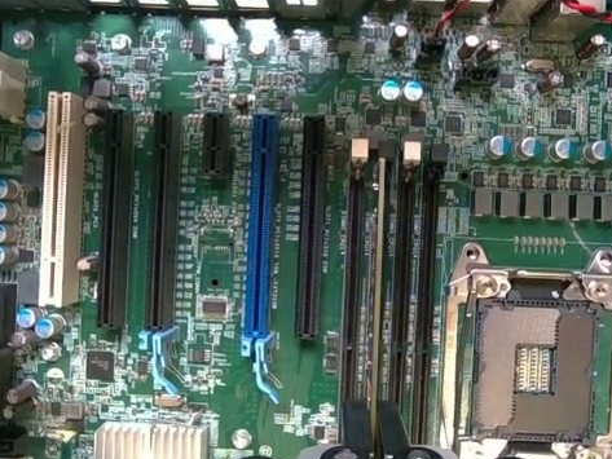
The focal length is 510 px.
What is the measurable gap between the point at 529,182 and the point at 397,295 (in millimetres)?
73

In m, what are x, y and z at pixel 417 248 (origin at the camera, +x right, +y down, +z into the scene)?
(0.047, 0.008, 0.211)

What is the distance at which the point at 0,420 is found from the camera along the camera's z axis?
223 mm

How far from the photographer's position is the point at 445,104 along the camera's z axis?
21.1 cm

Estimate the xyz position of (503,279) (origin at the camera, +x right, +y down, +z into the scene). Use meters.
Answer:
(0.082, 0.021, 0.208)

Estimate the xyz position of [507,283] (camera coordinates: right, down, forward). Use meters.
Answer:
(0.084, 0.023, 0.208)

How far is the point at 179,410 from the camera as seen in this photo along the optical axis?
0.219m

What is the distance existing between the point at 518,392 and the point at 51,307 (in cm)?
20.0

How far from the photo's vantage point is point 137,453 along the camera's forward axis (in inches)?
8.42

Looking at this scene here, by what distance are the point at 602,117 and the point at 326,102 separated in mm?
117

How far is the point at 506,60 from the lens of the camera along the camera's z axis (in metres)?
0.209

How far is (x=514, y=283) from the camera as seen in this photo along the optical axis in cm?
20.9

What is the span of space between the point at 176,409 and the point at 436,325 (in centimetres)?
11.6

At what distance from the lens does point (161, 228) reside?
216mm

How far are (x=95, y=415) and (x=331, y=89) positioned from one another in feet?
0.564

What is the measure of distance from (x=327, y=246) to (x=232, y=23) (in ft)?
0.338

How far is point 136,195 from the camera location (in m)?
0.219

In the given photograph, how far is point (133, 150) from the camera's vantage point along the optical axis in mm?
219
